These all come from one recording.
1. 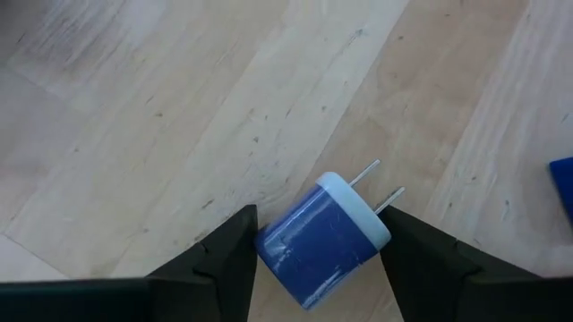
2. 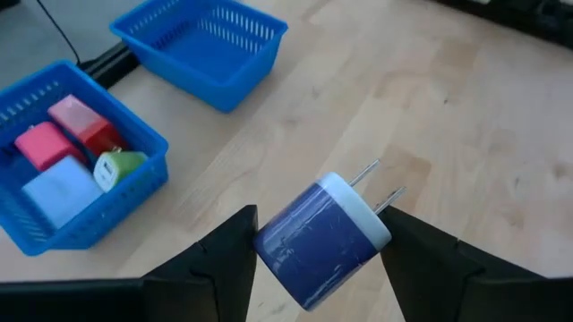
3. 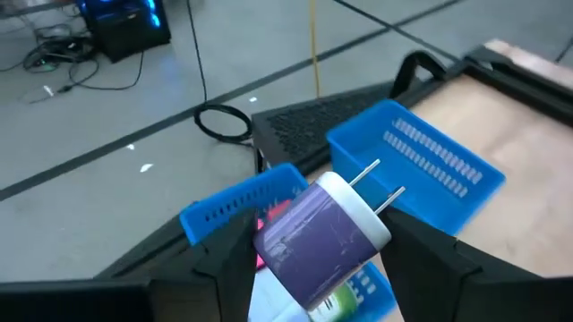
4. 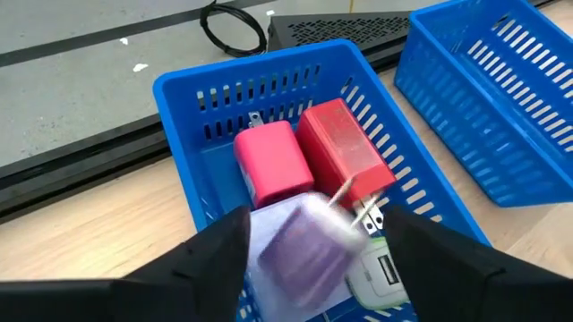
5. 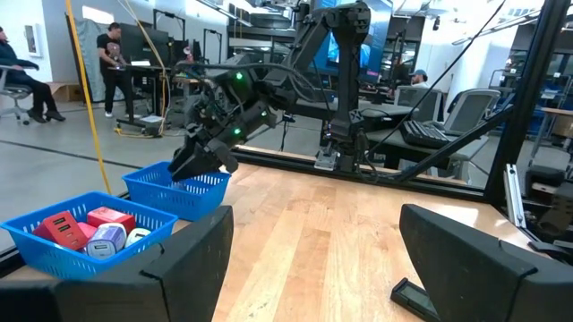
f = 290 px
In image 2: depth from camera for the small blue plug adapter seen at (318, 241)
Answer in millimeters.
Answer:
82 mm.
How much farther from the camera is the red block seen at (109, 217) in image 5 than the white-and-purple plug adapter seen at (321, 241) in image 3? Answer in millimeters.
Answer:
283 mm.
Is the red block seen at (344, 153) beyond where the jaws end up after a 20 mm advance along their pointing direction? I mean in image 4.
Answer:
Yes.
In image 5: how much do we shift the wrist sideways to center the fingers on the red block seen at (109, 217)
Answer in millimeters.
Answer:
239 mm to the left.
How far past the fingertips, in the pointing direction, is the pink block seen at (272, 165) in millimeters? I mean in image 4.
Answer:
41 mm.
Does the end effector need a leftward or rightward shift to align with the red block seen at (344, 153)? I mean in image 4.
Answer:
Right.
